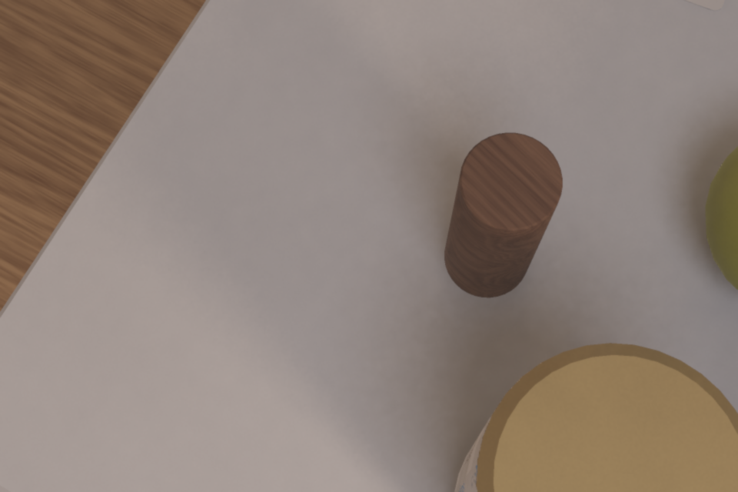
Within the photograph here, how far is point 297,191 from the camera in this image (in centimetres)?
47.7

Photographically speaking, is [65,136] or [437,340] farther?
[65,136]

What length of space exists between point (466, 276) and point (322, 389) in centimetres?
6.4

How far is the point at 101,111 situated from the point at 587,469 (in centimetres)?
106.4

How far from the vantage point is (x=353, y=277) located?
0.468 meters

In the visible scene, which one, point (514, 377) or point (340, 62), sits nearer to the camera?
point (514, 377)

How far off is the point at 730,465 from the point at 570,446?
0.135 ft

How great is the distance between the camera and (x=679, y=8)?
0.495 metres

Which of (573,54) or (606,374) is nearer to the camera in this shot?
(606,374)

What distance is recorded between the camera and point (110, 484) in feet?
1.473

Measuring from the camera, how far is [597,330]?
0.463 metres

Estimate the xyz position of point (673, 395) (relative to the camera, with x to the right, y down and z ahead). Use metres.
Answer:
(0.080, 0.039, 0.346)

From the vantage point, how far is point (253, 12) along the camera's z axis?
19.49 inches

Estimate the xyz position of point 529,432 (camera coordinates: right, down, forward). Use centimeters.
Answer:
(4.2, 4.8, 34.4)

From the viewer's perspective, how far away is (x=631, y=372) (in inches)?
13.69

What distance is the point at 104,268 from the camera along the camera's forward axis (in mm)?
469

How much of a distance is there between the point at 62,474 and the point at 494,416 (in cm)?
17.4
